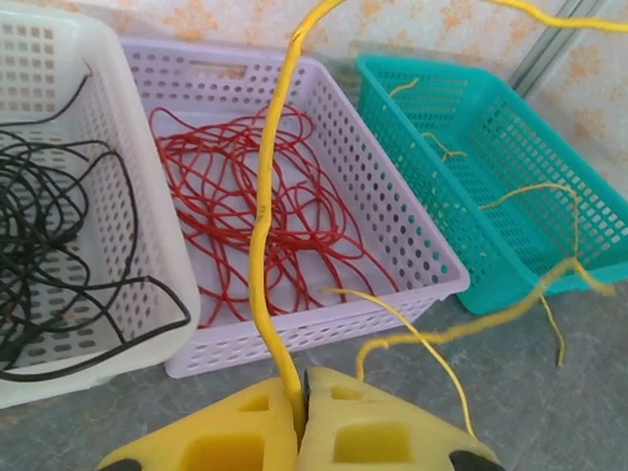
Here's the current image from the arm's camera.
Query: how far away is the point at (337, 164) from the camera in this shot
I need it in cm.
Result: Approximately 55.6 cm
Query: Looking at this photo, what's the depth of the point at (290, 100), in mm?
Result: Approximately 603 mm
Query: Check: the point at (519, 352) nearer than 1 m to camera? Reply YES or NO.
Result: YES
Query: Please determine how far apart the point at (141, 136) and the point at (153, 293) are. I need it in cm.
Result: Approximately 12.2 cm
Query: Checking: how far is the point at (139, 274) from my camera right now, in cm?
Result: Approximately 32.7 cm
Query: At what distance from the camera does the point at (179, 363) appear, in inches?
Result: Approximately 13.0 in
